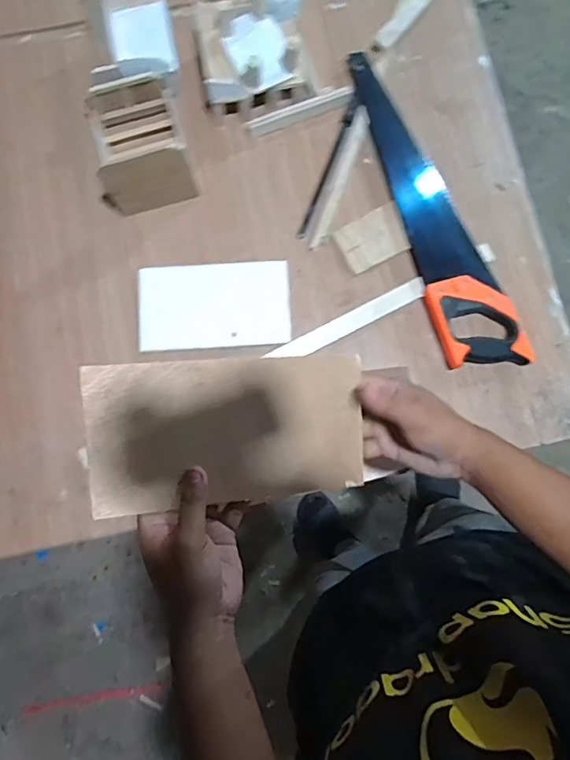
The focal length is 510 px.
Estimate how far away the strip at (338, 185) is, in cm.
76.4
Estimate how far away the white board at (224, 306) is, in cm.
73.4
